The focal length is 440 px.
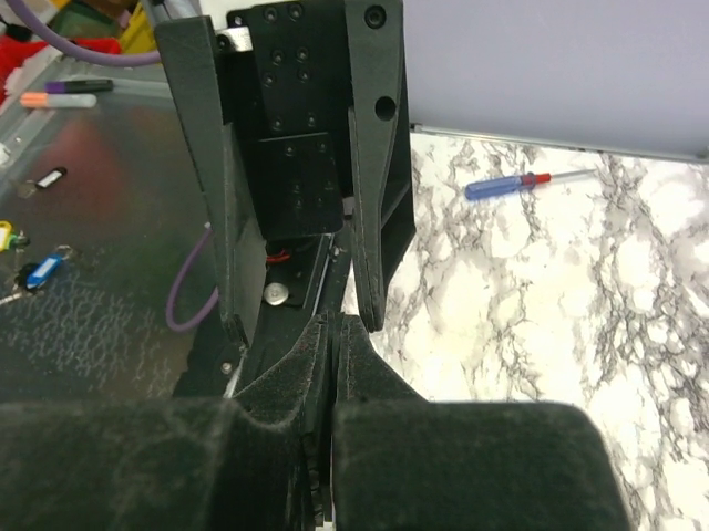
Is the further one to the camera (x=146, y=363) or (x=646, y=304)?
(x=646, y=304)

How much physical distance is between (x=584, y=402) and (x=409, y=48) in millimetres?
516

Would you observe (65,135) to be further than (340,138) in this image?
Yes

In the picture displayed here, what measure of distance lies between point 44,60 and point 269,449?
5.230 ft

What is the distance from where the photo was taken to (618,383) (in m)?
0.456

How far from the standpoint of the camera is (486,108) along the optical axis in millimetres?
683

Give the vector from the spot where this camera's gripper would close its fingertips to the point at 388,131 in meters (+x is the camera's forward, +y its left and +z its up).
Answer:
(0.009, -0.017, 0.070)

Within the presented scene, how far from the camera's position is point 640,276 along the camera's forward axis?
1.731ft

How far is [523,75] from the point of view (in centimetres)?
62.9

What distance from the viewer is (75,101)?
71.3cm

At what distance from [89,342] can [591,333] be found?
0.570 metres

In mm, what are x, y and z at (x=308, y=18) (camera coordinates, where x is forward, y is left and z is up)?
(168, 19, 98)

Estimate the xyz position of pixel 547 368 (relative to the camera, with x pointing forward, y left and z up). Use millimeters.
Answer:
(466, -205, -108)

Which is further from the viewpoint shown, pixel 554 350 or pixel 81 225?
pixel 81 225

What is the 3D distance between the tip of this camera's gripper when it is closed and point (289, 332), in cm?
35.8

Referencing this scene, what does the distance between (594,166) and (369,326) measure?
614 millimetres

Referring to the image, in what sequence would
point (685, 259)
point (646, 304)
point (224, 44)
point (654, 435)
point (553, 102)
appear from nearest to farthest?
1. point (224, 44)
2. point (654, 435)
3. point (646, 304)
4. point (685, 259)
5. point (553, 102)

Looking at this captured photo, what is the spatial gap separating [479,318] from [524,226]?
156 mm

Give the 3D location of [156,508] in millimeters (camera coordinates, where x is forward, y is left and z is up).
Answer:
(28, 13, -16)

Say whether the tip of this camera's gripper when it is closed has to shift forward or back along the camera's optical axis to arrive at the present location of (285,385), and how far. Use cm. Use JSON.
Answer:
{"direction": "back", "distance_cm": 6.5}

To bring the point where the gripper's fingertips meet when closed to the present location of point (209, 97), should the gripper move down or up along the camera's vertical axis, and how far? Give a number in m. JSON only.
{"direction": "up", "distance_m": 0.084}

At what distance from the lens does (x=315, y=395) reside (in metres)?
0.078

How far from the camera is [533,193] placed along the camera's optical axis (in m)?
0.603

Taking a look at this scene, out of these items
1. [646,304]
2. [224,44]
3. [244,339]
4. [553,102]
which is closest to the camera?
[244,339]

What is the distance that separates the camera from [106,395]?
0.456 m

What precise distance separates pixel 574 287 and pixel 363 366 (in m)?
0.499

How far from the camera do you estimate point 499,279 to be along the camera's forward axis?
20.80 inches
